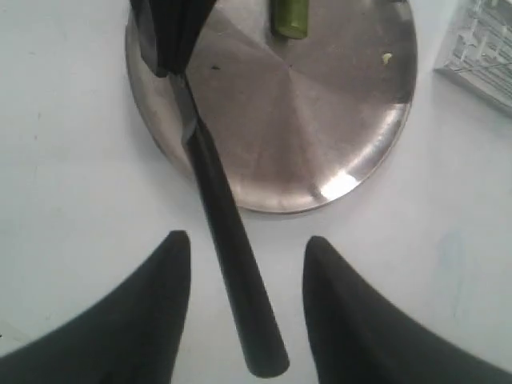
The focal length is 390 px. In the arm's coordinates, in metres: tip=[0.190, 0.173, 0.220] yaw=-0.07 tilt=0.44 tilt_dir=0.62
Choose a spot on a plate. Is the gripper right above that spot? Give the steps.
Plate: pixel (303, 104)
Going straight down, the gripper lands at: (159, 193)
Offset right in the image ~ 0.117 m
Offset up in the image ~ 0.075 m
Image right, in the arm's axes = (cos(yaw), sin(yaw)) = (cos(-0.07), sin(-0.07)) = (0.998, -0.070)
Image up, in the arm's axes = (-sin(yaw), cos(yaw)) = (0.070, 0.998)
Move = offset right * image right + offset up * image up = 0.117 * (0.998, -0.070) + 0.075 * (0.070, 0.998) = (0.122, 0.067) m
Target = tip + move = (0.190, 0.173) + (0.122, 0.067) = (0.312, 0.240) m
Length of the move = sqrt(0.122**2 + 0.067**2) = 0.139 m
Lined up (within 0.02 m)? 0.139 >= 0.02, so no
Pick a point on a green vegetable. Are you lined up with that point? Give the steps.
Green vegetable: pixel (289, 17)
Going straight down, the gripper lands at: (159, 193)
Offset right in the image ~ 0.093 m
Offset up in the image ~ 0.140 m
Image right, in the arm's axes = (cos(yaw), sin(yaw)) = (cos(-0.07), sin(-0.07)) = (0.998, -0.070)
Image up, in the arm's axes = (-sin(yaw), cos(yaw)) = (0.070, 0.998)
Move = offset right * image right + offset up * image up = 0.093 * (0.998, -0.070) + 0.140 * (0.070, 0.998) = (0.103, 0.133) m
Target = tip + move = (0.190, 0.173) + (0.103, 0.133) = (0.293, 0.306) m
Length of the move = sqrt(0.103**2 + 0.133**2) = 0.168 m
Lined up (within 0.02 m)? 0.168 >= 0.02, so no
